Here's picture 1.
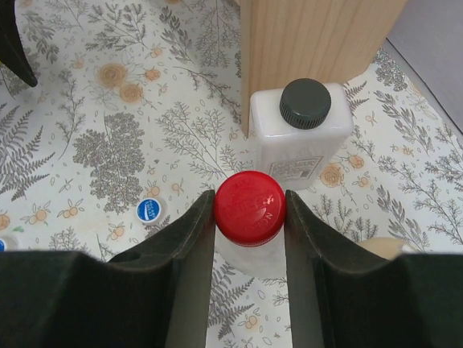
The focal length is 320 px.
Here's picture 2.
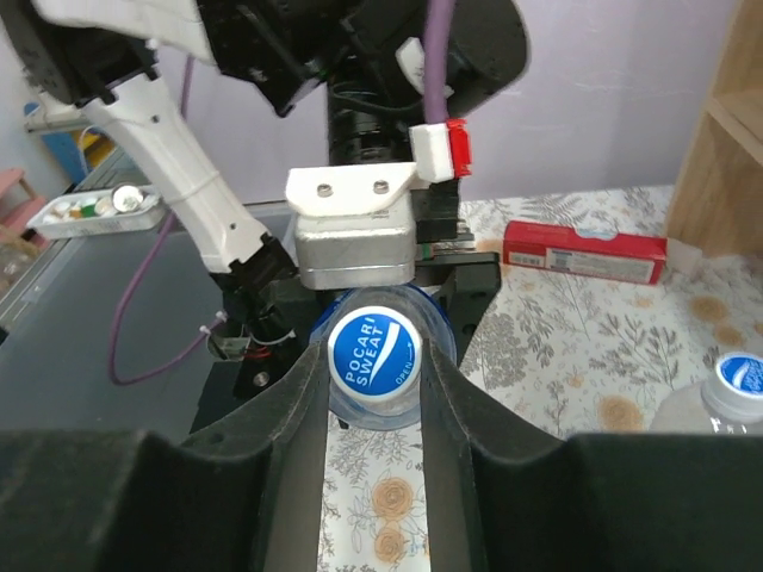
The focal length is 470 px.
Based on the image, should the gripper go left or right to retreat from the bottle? Left.
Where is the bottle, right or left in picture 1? Right.
